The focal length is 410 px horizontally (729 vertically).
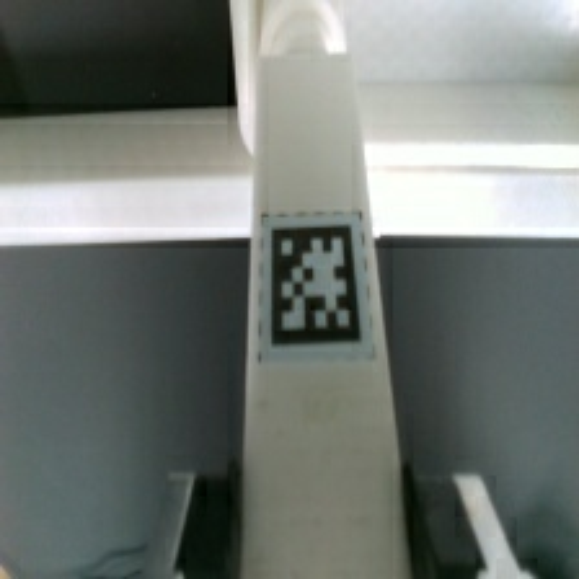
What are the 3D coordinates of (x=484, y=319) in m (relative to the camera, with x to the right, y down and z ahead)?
(0.118, 0.012, 0.254)

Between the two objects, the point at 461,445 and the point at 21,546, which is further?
the point at 21,546

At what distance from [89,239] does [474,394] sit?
0.810 ft

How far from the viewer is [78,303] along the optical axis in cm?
25.6

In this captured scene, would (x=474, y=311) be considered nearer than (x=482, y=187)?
No

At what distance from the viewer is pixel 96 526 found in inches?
15.06

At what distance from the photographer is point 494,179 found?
0.173 metres

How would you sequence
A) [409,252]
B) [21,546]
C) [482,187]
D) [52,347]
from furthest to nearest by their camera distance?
[21,546] > [52,347] > [409,252] > [482,187]

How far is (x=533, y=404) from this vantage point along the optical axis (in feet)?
0.952

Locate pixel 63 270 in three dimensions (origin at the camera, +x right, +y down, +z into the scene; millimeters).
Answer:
(-137, -5, 244)

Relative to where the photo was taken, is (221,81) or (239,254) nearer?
(221,81)

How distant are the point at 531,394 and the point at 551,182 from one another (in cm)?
14.3

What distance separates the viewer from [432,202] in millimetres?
178

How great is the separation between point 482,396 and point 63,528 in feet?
1.227

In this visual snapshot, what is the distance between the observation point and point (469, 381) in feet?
0.918

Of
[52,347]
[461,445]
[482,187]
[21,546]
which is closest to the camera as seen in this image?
[482,187]

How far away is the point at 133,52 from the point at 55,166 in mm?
45

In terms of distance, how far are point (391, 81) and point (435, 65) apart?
0.062 feet

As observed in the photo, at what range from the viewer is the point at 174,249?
9.22 inches

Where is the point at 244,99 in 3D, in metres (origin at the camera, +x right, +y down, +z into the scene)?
(-0.019, -0.041, 0.161)

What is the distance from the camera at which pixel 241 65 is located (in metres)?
0.155

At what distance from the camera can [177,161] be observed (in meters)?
0.180

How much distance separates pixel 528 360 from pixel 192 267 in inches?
8.60
